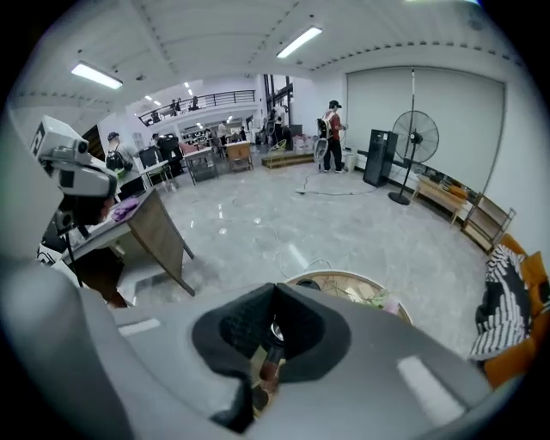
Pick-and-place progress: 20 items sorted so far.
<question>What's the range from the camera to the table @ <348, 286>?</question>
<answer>1.4 ft.</answer>
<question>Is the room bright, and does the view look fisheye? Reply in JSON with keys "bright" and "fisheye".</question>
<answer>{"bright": true, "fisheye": true}</answer>
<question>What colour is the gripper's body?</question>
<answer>Grey</answer>
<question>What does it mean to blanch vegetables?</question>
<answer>Boil briefly, then cool in ice water.</answer>
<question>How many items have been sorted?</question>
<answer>20 items</answer>
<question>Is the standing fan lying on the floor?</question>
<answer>No, it's upright.</answer>
